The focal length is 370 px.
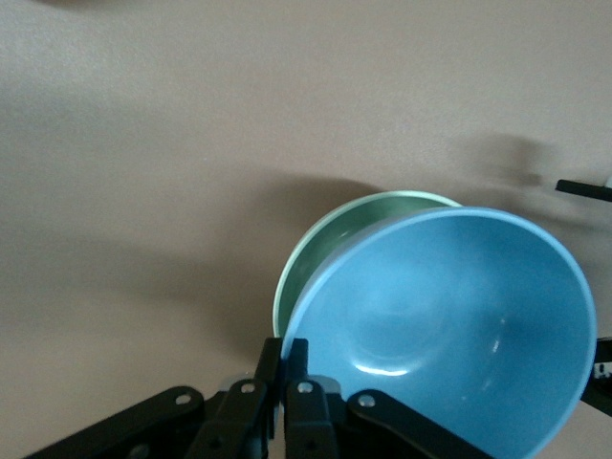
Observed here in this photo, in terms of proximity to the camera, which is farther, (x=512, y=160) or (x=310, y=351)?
(x=512, y=160)

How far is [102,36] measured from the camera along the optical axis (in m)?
0.20

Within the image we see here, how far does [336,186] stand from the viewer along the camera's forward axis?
0.775 ft

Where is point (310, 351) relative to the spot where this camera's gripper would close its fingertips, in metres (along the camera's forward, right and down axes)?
(0.018, 0.011, -0.004)

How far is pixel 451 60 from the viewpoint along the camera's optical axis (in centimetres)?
22.7

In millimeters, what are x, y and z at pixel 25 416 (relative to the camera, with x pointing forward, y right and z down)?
(245, -189, 122)

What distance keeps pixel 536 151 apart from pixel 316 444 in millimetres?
245

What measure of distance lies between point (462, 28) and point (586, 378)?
0.20m

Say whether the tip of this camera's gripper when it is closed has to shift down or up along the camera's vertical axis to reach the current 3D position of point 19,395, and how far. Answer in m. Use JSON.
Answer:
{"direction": "down", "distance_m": 0.044}

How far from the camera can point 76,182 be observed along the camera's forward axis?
216mm

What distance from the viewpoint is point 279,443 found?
0.26m

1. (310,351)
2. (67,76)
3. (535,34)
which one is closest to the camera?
(310,351)

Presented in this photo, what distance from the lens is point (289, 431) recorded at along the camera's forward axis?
9.0 centimetres

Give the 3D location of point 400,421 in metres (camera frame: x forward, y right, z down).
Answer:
(0.101, 0.025, 0.051)

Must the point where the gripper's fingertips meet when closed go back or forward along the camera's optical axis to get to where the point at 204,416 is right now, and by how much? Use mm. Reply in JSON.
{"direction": "back", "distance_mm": 54}

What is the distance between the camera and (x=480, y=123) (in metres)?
0.24

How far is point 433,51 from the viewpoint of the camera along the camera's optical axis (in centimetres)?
22.4

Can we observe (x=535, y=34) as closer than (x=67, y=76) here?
No

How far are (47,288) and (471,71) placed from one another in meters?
0.30

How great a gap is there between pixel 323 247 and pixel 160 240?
0.10m

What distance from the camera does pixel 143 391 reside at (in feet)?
0.83

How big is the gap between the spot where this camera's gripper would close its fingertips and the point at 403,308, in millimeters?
71

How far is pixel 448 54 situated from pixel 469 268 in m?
0.14

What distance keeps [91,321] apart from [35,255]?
52 millimetres

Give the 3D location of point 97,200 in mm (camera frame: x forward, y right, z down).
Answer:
(220, -127, -20)

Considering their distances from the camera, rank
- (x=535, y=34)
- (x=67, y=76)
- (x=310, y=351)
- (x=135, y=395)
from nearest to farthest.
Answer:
(x=310, y=351), (x=67, y=76), (x=535, y=34), (x=135, y=395)

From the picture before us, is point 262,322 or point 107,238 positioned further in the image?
point 262,322
